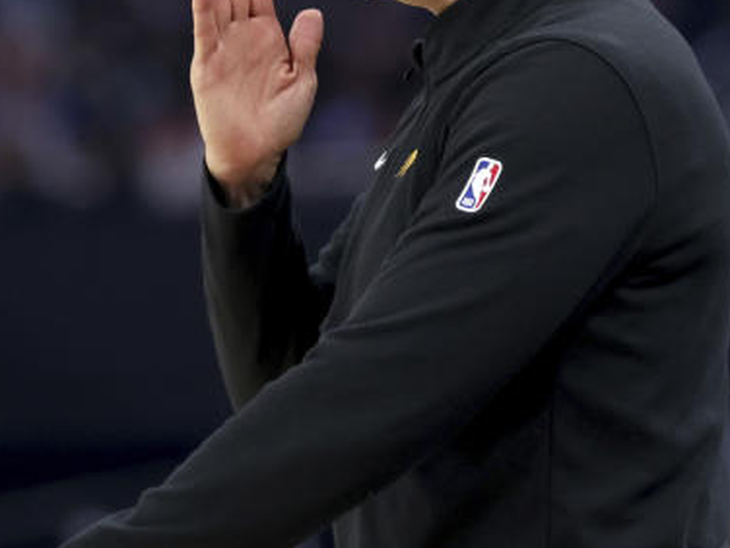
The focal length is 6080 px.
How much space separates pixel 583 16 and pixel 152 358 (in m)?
20.8

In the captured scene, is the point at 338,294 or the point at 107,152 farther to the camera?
the point at 107,152

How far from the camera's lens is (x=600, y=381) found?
19.8 ft

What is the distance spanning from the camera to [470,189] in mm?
6003

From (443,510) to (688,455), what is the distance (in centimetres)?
26

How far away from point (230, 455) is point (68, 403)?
21.1 m

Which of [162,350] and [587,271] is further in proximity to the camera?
[162,350]

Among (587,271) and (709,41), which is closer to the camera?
(587,271)

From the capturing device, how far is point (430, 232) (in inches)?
237

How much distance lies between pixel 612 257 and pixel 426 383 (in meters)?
0.28

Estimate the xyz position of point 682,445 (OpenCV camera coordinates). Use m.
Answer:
(0.32, 0.17, 6.05)

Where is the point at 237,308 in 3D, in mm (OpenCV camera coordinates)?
(-146, 39, 6970)

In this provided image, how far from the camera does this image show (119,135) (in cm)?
2849

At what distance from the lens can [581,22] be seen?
6.23 m

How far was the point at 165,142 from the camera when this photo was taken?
1133 inches

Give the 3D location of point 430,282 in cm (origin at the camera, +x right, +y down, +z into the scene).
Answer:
(6, 1, 591)

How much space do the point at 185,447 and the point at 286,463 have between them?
20633 mm

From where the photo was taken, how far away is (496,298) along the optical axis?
5871 millimetres

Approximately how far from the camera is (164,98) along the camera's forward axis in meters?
29.9

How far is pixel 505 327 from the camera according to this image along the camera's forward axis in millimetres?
5871

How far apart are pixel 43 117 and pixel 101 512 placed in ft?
13.1
